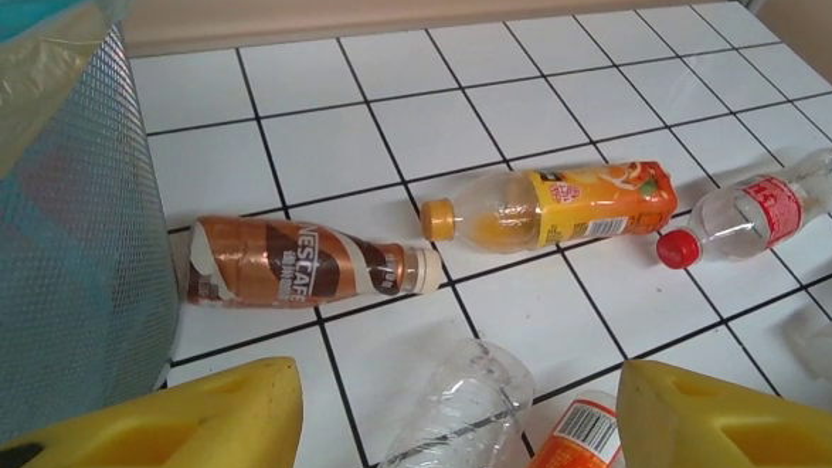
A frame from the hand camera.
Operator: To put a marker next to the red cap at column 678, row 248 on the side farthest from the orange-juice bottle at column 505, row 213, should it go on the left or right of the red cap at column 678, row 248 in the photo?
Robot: right
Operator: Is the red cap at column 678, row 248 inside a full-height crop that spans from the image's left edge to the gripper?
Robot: no
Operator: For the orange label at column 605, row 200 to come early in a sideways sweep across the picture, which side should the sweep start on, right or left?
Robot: right
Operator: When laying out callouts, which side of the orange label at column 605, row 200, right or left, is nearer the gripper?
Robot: left
